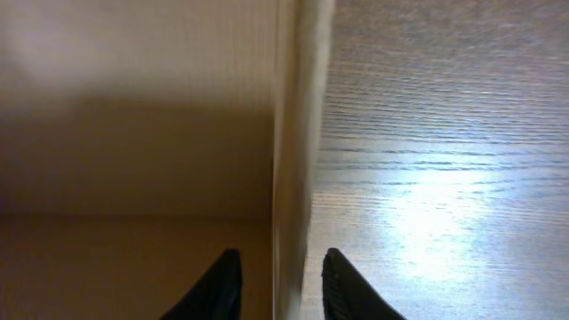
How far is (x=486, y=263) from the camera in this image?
0.662 feet

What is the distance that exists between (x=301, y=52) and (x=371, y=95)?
0.134 feet

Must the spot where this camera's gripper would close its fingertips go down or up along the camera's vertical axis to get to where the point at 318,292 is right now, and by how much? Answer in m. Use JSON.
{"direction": "down", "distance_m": 0.063}

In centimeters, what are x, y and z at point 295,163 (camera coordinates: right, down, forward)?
(0.5, 0.1, 16.1)

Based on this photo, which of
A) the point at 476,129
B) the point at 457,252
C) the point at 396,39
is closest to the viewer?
the point at 396,39

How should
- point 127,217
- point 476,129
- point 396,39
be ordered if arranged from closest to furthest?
point 396,39 < point 476,129 < point 127,217

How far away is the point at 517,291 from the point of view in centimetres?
21.6

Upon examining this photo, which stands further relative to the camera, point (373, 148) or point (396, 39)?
point (373, 148)

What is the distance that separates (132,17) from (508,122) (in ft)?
0.633

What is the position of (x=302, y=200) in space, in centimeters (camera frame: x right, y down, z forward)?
(1.0, 2.4, 17.2)

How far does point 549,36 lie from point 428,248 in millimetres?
134

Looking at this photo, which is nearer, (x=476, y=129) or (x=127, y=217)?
(x=476, y=129)

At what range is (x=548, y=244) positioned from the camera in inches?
7.66

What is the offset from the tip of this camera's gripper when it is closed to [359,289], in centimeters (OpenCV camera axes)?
(1.8, -0.4, -3.0)

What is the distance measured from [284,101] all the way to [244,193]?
59mm

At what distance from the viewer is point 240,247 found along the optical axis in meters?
0.162

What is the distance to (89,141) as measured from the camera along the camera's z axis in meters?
0.152

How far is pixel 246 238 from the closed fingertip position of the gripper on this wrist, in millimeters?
76

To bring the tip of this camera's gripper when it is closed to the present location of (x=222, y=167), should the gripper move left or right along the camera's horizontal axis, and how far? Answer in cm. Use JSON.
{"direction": "left", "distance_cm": 3.4}

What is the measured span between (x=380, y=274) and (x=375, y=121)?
0.117 m

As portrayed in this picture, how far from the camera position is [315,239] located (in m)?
0.188

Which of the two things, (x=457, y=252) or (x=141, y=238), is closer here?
(x=141, y=238)

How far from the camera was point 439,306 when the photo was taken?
22.3 cm

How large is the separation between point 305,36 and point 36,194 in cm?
17.5

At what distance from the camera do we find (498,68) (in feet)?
0.456

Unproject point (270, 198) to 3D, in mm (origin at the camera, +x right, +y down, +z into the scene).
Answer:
(-9, 22, 171)

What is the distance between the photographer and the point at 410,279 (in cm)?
20.8
